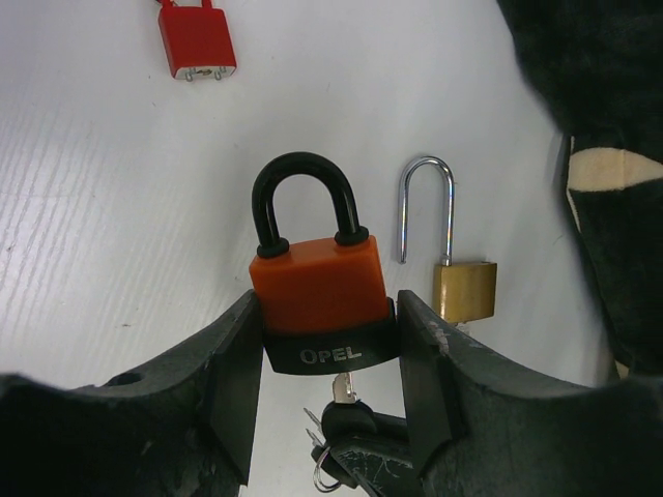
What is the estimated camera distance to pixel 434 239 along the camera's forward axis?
1.024 ft

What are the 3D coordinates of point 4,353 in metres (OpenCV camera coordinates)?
(-0.172, 0.055, 0.207)

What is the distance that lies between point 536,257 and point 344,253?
0.980 ft

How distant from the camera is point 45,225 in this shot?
0.206 meters

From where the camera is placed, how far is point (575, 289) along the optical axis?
39.3cm

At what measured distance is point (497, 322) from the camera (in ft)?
1.162

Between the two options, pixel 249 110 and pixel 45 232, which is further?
pixel 249 110

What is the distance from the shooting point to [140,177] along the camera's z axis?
221 millimetres

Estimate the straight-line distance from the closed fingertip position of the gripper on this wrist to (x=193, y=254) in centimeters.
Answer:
12.3

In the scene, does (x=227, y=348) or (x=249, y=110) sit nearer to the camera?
(x=227, y=348)

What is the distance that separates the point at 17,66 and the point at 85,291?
0.377ft

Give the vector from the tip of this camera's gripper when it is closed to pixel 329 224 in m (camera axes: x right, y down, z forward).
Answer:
(-0.003, -0.035, 0.124)

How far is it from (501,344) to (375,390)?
0.430 feet

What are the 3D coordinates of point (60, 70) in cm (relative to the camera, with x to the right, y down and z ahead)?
(-13.8, -8.8, 19.9)

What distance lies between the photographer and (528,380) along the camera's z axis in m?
0.072

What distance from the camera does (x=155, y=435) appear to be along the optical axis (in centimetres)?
5.8

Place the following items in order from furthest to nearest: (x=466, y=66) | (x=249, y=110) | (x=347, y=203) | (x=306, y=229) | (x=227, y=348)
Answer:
1. (x=466, y=66)
2. (x=306, y=229)
3. (x=249, y=110)
4. (x=347, y=203)
5. (x=227, y=348)

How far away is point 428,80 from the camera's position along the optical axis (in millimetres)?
289

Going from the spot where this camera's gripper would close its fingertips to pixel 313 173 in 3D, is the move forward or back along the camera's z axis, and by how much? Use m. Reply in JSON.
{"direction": "back", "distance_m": 0.032}

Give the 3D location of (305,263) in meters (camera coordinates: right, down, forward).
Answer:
(-0.010, 0.005, 0.122)

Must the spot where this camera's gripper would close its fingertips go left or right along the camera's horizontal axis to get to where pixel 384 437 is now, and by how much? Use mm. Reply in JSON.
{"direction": "right", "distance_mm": 20}

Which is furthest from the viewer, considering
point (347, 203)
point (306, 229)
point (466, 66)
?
point (466, 66)

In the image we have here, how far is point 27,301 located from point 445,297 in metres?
0.264

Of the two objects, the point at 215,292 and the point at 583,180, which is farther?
the point at 583,180

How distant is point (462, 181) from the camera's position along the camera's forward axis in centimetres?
31.5

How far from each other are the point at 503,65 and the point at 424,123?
90 millimetres

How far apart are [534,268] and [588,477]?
0.355 metres
